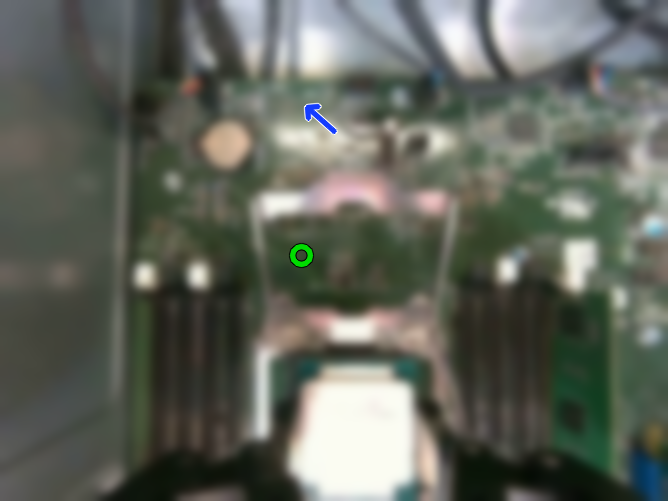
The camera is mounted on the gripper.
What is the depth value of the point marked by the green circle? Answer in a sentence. By my estimate, the point marked by the green circle is 17.1 centimetres from the camera.
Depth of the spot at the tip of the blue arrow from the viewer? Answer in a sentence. The spot at the tip of the blue arrow appears at a camera distance of 17.5 centimetres.
